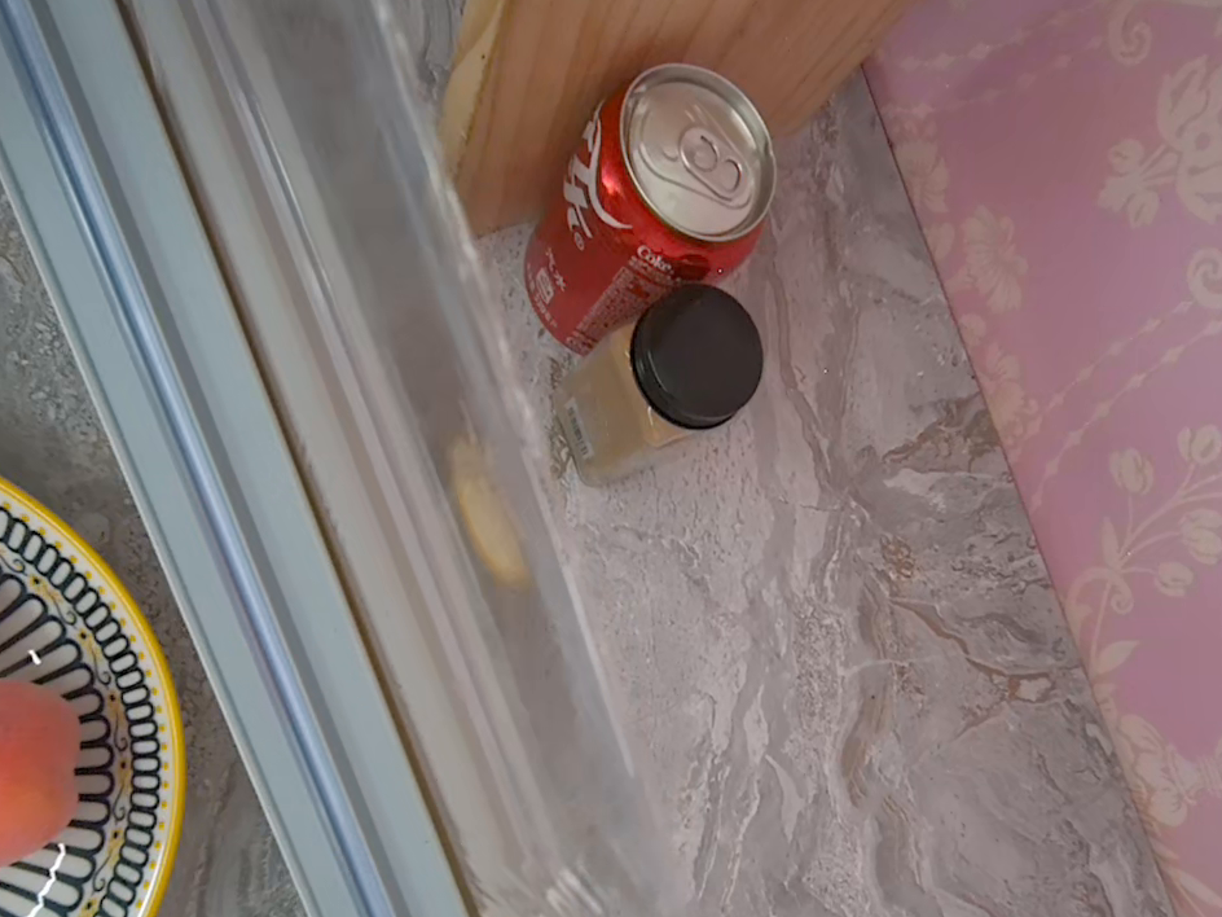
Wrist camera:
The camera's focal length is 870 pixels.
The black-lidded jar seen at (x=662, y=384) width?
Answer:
3.8 cm
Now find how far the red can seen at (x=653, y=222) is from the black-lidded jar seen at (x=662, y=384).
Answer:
4.7 cm
